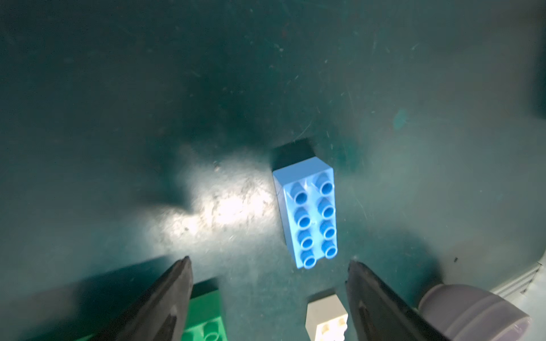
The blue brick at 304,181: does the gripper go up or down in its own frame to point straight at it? up
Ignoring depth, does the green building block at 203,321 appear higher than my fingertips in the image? no
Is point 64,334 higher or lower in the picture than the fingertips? lower
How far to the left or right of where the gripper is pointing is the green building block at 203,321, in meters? left by 0.043
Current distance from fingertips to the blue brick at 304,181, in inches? 1.9
